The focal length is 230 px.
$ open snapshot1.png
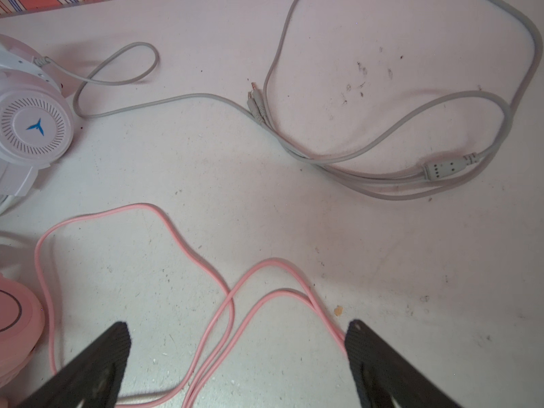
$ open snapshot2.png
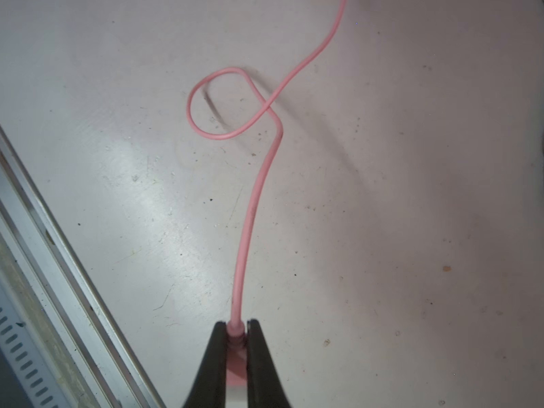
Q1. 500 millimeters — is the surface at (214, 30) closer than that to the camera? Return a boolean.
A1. true

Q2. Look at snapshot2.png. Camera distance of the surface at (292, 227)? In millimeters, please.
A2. approx. 241 millimeters

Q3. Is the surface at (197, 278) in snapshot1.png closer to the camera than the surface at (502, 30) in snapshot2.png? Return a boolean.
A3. true

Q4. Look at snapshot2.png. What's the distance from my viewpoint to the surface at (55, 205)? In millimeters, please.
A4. approx. 221 millimeters

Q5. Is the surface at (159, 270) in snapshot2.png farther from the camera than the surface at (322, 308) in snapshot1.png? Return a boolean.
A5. true

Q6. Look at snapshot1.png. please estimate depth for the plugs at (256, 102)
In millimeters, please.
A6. approx. 252 millimeters

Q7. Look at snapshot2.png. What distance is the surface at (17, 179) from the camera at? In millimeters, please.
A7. approx. 216 millimeters

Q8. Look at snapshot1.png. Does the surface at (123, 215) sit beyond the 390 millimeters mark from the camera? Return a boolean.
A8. false

